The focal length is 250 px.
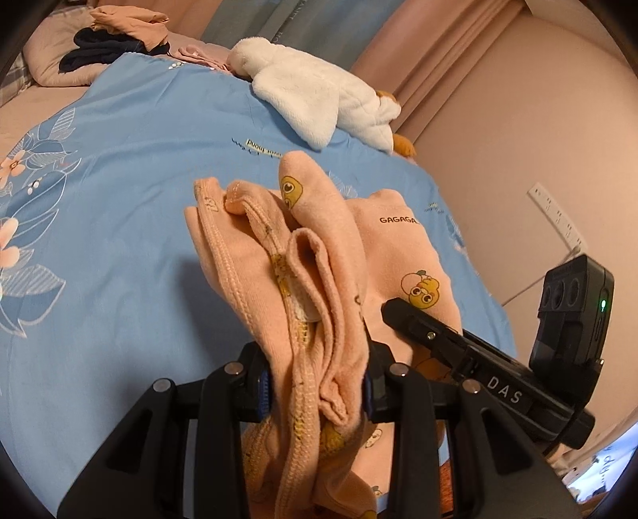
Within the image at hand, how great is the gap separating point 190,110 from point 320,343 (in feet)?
1.732

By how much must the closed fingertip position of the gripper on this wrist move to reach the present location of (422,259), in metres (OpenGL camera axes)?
(0.071, 0.036, -0.029)

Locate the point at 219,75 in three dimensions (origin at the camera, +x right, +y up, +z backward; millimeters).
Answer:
(-245, 453, -432)

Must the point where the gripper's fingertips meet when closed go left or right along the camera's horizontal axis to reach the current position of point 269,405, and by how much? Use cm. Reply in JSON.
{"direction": "left", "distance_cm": 1.7}

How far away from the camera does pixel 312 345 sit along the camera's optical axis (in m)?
0.085

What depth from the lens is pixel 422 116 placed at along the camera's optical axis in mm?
1364

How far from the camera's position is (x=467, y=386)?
6.4 centimetres

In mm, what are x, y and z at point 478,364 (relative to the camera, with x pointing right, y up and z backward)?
(78, -51, -94)

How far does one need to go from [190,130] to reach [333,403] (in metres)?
0.464

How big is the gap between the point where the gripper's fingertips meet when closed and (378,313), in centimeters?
4.6

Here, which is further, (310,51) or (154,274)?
(310,51)

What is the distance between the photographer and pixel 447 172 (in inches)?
51.98

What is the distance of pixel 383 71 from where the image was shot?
3.541ft

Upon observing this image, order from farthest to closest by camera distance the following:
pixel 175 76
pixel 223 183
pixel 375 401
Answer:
pixel 175 76 → pixel 223 183 → pixel 375 401

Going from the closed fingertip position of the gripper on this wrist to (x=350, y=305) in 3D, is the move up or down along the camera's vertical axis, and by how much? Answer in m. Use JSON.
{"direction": "up", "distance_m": 0.019}

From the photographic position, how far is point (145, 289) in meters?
0.178

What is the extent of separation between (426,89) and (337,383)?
1736 mm

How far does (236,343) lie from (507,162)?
4.805 ft

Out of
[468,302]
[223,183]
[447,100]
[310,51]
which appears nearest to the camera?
[223,183]

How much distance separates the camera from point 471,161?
3.833 ft

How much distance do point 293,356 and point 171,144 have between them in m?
0.379

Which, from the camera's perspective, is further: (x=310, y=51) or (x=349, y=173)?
(x=310, y=51)

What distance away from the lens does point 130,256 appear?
0.608 ft

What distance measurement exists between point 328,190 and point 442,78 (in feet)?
5.838

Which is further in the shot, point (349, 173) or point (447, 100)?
point (447, 100)

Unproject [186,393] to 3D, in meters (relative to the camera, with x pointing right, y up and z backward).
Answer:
(-0.047, -0.046, -0.067)

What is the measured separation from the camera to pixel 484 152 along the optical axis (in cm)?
108.6
